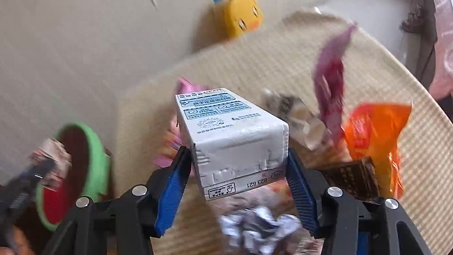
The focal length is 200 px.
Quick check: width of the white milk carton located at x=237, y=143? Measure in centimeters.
about 5.1 cm

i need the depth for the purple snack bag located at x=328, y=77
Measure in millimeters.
about 205 mm

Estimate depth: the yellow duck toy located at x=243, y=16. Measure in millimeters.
about 670 mm

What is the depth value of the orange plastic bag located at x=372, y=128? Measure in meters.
about 0.166 m

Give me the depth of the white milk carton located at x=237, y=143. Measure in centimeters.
about 9.8 cm

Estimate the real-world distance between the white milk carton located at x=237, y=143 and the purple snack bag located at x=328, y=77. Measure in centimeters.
about 15.3 cm

